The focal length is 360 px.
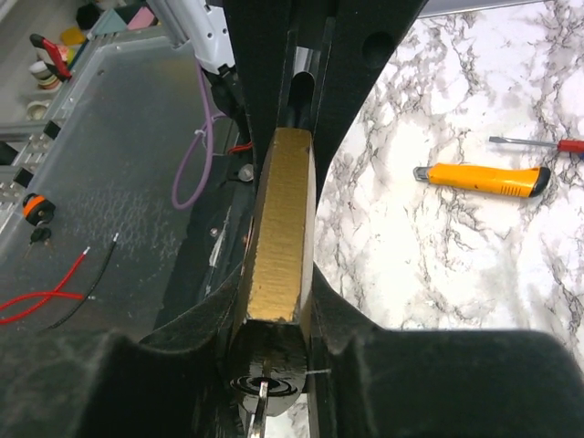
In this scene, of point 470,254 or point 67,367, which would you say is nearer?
point 67,367

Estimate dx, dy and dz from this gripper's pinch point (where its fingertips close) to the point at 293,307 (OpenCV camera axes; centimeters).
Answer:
(0.6, 0.0, -6.7)

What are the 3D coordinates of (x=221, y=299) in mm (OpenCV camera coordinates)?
(-21, 22, 101)

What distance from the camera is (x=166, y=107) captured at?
664mm

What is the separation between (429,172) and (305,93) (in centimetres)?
36.8

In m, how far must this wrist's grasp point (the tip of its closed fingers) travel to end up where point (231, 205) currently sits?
0.376

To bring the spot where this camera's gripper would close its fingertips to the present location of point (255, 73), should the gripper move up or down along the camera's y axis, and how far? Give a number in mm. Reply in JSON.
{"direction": "up", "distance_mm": 60}

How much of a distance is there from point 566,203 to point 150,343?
18.16 inches

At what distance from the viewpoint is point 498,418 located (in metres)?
0.030

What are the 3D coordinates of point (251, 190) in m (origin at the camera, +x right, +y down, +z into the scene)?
(-0.063, -0.045, 0.517)

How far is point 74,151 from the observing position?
0.682 m

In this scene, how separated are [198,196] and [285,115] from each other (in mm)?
455

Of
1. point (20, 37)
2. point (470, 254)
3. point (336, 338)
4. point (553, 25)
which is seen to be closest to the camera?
point (336, 338)

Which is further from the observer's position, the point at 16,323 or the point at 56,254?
the point at 56,254

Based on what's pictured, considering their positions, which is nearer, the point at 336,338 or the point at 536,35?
the point at 336,338

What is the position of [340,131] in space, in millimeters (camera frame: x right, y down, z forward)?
(14, -27, 108)

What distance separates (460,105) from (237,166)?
0.328 m

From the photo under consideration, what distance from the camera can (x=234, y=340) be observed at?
3.27 inches

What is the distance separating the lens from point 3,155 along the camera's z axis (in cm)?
74.1

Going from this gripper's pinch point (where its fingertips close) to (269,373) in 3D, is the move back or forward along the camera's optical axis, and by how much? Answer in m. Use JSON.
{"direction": "back", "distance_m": 0.054}

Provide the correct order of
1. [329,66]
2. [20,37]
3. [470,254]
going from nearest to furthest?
1. [329,66]
2. [470,254]
3. [20,37]

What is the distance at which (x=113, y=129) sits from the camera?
2.233 ft

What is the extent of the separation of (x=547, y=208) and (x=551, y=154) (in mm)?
75

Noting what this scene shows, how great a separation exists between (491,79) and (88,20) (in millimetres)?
2881

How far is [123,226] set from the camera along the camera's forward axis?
554 mm

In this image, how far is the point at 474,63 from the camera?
1.703 ft

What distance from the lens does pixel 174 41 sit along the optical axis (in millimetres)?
748
